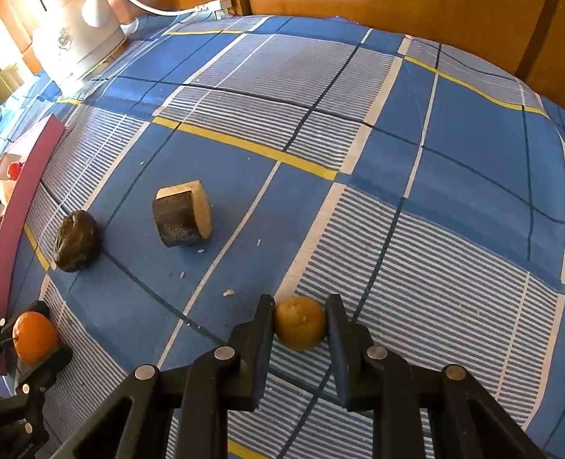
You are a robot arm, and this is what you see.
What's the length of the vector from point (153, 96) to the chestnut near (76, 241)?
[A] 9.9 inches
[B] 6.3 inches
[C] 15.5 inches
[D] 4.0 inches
B
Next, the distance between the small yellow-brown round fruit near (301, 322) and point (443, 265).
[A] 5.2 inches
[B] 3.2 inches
B
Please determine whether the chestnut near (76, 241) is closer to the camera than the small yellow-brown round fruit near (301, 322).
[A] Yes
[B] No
B
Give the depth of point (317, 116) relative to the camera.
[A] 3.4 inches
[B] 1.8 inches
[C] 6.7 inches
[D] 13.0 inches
C
